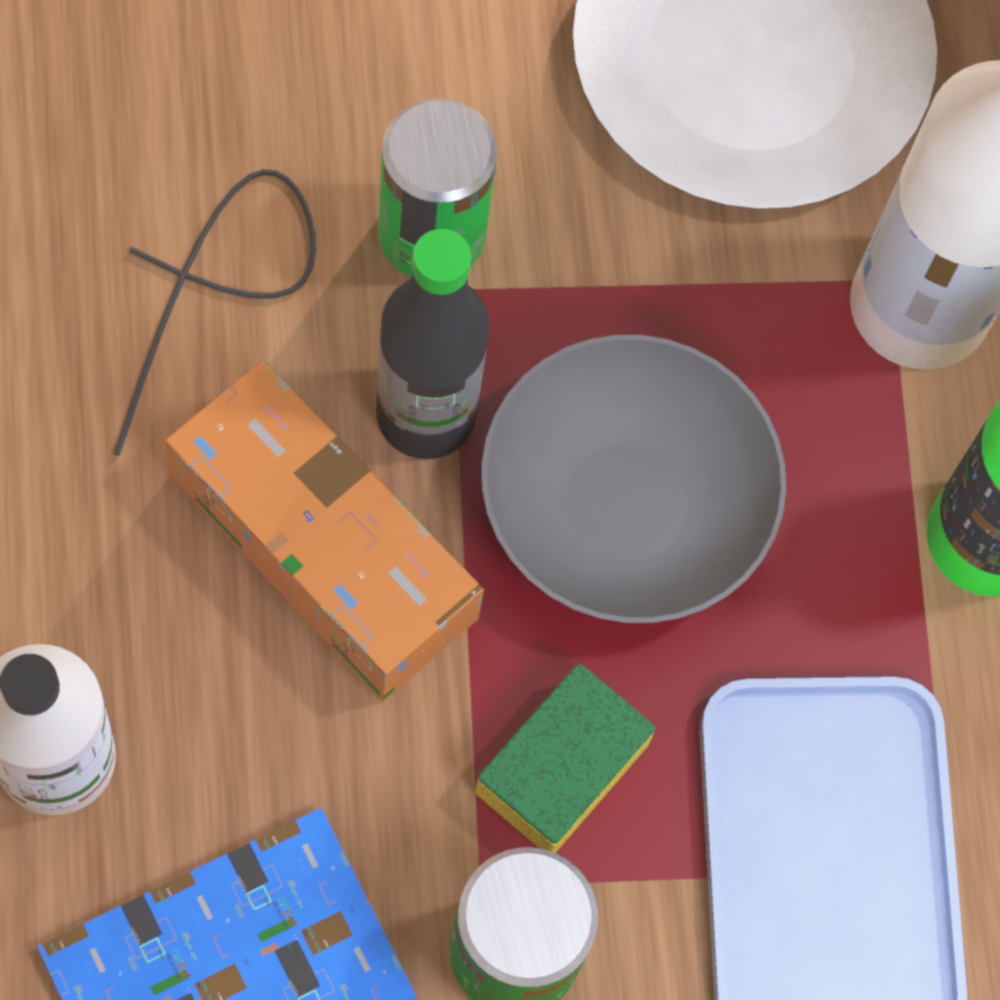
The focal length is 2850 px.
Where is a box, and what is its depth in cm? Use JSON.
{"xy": [323, 530], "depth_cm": 161.3}
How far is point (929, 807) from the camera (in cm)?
164.1
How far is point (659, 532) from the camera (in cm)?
168.5
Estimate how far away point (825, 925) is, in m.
1.615
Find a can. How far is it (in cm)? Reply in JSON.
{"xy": [523, 927], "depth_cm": 149.6}
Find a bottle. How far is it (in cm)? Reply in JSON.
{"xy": [52, 731], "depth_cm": 149.3}
